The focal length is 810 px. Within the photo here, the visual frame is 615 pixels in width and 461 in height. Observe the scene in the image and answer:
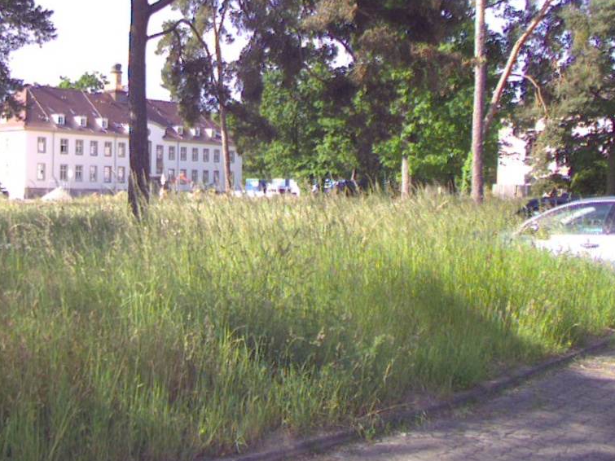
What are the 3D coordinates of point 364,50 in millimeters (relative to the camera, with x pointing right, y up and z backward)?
(817, 2674, -12807)

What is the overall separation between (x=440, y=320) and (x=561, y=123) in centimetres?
5505

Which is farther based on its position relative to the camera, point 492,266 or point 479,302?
point 492,266

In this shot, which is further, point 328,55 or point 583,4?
point 583,4

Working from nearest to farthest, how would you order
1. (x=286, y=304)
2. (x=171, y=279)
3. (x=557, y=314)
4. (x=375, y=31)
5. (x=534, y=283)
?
(x=171, y=279) < (x=286, y=304) < (x=557, y=314) < (x=534, y=283) < (x=375, y=31)

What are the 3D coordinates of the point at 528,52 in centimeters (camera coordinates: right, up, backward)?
(1498, 1206, -6105)

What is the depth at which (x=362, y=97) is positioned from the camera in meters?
15.1

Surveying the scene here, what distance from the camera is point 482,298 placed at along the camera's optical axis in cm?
748

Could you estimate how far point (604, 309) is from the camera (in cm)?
847

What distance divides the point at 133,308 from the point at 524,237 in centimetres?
524

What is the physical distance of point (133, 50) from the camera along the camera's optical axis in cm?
1619

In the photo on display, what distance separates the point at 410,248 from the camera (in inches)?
314

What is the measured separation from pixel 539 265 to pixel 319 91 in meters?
8.44

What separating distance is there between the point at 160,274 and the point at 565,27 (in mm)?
60217

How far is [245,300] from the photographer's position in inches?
196

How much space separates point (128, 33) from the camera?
52.7ft

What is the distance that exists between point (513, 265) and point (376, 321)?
8.05 ft

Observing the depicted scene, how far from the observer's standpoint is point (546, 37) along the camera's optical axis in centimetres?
6120

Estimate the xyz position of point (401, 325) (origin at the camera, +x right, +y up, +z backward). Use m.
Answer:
(0.68, -0.70, -6.56)

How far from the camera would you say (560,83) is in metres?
60.2

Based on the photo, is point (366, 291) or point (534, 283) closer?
point (366, 291)

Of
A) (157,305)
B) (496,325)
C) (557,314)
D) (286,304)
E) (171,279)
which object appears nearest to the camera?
(157,305)

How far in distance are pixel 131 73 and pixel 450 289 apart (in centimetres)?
1064
